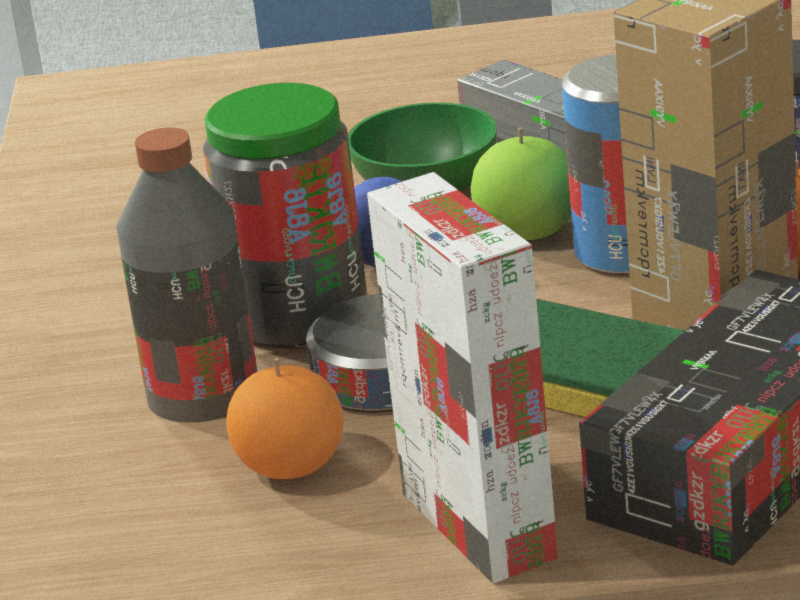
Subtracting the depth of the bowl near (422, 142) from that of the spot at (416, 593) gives -0.4 meters.
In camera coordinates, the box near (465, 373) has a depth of 1.1 meters.
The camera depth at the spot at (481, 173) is 1.5 meters.
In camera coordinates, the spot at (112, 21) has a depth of 4.1 meters.
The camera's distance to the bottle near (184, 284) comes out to 1.3 meters.
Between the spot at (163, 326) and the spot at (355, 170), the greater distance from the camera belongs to the spot at (355, 170).
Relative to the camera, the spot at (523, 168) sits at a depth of 1.5 meters.
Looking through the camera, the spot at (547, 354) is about 1.3 meters away.
